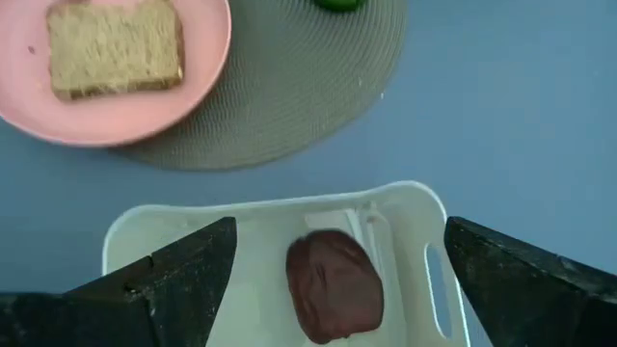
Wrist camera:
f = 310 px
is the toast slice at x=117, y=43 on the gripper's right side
no
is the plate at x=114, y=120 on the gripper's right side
no
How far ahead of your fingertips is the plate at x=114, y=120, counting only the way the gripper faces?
6.0 in
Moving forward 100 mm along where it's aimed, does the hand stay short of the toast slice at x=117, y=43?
yes
